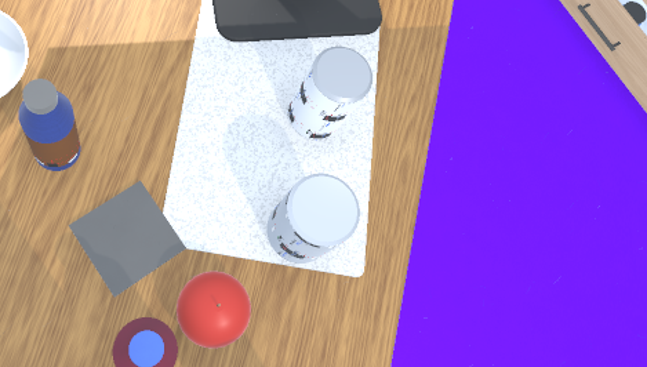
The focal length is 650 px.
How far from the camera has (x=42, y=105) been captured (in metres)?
0.555

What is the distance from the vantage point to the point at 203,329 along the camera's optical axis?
0.635 m

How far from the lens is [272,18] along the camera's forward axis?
0.808m

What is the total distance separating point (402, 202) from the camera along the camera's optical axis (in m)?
0.801

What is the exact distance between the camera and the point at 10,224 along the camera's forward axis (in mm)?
666

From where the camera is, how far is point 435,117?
170.1 centimetres

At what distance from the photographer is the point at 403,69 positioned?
85.4 cm

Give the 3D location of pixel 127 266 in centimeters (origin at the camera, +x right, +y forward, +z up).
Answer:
(-20.9, 68.4, -8.9)

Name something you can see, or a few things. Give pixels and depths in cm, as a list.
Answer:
- can (330,93): 67.4 cm
- bottle (145,351): 55.1 cm

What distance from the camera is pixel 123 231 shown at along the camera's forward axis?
69.3 cm
